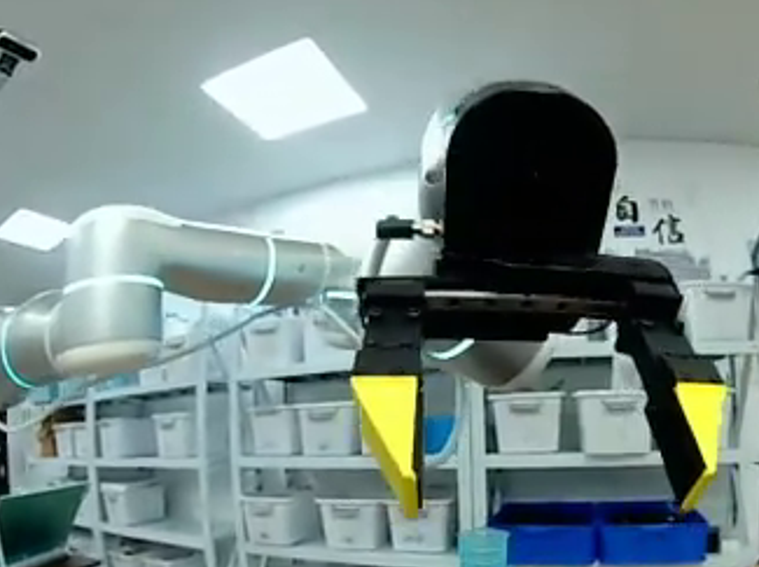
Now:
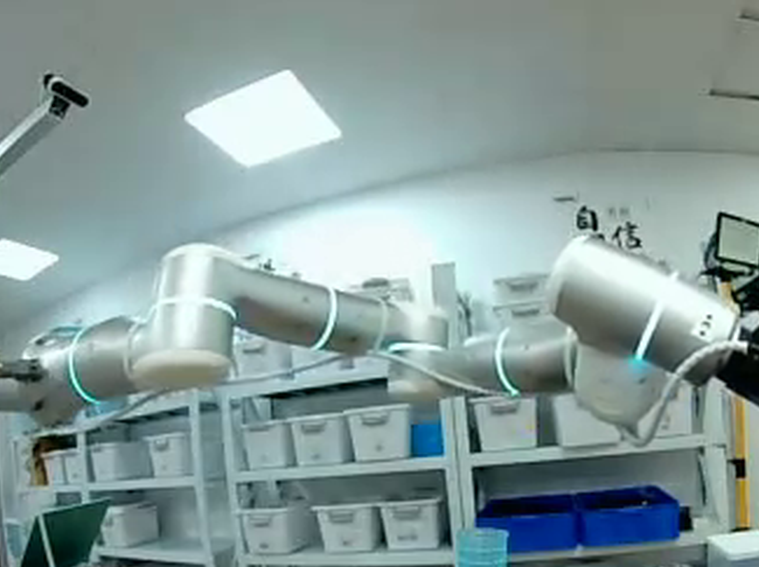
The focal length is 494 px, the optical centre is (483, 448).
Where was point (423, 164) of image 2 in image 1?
hidden
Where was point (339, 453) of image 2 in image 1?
[347, 445]
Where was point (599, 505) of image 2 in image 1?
[621, 519]
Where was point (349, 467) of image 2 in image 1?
[355, 460]
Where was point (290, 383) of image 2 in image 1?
[302, 367]
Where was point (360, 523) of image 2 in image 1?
[365, 520]
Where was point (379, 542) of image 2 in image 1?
[384, 541]
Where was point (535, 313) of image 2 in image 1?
hidden
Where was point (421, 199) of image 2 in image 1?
hidden
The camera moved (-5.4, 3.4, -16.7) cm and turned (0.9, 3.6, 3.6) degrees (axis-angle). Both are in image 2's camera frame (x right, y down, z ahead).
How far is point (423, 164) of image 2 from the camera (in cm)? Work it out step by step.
Match in image 1: hidden, so can't triangulate
Depth by eye ≈ 252.4 cm
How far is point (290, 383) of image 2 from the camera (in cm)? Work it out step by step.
Match in image 1: (302, 367)
Lens distortion: too large to triangulate
Depth by eye ≈ 221.9 cm
